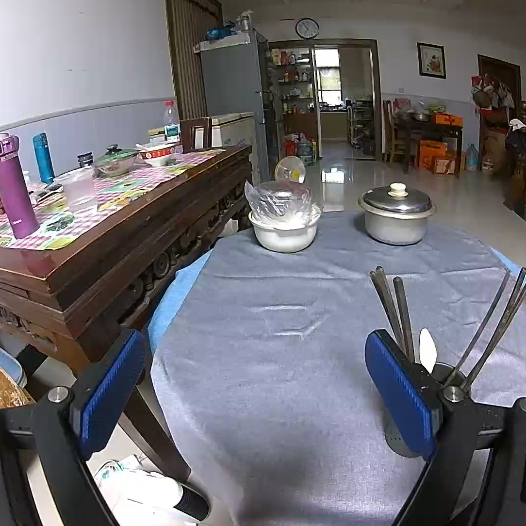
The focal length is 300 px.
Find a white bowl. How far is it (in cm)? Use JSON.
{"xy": [284, 240], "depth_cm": 72.3}
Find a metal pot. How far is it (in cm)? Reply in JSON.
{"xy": [397, 212], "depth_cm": 67.5}
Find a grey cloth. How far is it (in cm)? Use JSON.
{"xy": [268, 396], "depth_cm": 38.4}
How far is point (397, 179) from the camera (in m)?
3.442
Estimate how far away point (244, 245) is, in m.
0.801
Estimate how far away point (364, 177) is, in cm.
357.5
